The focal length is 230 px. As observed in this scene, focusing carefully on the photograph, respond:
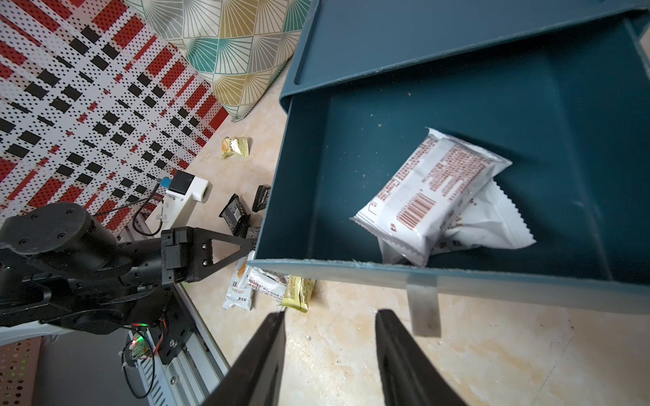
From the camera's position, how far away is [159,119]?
0.589 metres

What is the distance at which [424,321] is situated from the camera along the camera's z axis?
11.0cm

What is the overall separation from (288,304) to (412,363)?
0.923 ft

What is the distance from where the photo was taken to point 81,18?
44.0 centimetres

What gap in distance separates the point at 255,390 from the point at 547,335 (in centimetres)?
29.5

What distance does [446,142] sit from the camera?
14.6 cm

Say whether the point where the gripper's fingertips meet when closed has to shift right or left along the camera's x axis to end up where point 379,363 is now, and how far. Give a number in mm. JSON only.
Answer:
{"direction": "right", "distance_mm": 21}

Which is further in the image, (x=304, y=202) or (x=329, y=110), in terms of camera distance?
(x=329, y=110)

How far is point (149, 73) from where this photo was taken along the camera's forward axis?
21.40 inches

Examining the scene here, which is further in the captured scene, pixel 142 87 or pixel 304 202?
pixel 142 87

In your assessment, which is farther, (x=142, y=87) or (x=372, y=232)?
(x=142, y=87)

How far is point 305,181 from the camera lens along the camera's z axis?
185 millimetres

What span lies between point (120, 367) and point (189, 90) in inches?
23.67

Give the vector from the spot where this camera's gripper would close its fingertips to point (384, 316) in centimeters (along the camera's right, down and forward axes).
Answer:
(2.2, -0.9, -0.7)

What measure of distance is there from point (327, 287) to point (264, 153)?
1.032 feet

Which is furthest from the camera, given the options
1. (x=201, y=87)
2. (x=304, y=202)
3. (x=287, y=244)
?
(x=201, y=87)

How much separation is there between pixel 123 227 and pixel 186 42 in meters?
0.476

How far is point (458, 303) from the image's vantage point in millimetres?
261

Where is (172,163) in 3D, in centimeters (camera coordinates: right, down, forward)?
(-43.9, -9.7, 64.7)

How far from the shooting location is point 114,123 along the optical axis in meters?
0.529

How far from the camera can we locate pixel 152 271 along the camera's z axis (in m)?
0.286

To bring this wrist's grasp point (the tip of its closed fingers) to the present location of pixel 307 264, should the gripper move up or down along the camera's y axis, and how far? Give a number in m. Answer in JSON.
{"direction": "up", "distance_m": 0.019}

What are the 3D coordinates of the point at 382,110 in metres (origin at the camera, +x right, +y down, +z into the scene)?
(0.050, -0.076, 0.205)

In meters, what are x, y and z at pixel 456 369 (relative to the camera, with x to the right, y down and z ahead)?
(0.136, 0.166, 0.238)

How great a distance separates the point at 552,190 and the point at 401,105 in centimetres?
11.9

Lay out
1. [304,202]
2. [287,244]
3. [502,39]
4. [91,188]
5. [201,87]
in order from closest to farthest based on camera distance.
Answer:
1. [502,39]
2. [287,244]
3. [304,202]
4. [91,188]
5. [201,87]

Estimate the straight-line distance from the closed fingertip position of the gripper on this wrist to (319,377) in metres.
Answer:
0.248
